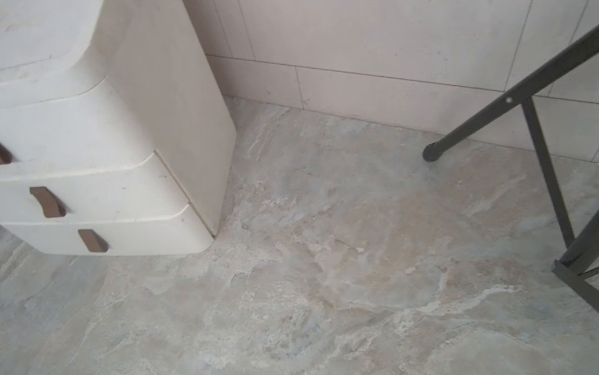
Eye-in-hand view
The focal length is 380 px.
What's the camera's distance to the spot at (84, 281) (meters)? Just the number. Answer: 0.475
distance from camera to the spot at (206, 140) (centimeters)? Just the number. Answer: 46.0
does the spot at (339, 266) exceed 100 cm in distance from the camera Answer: no
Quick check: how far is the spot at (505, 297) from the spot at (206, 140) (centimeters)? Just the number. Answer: 35.1
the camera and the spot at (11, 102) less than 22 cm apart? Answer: no
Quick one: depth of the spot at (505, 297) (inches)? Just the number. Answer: 14.4
